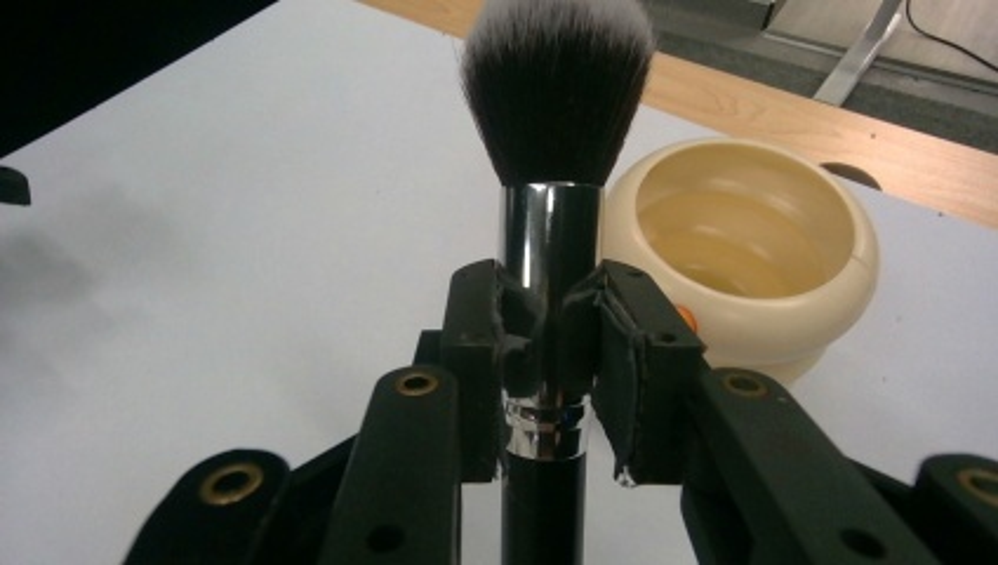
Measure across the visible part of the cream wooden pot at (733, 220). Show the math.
Real size ≈ 9.5 cm
Edges: (656, 153), (837, 335)
Size in the image = √((837 − 656)² + (335 − 153)²) = 257 px
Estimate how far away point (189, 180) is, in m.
0.380
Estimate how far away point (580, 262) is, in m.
0.084
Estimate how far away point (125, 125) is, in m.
0.423
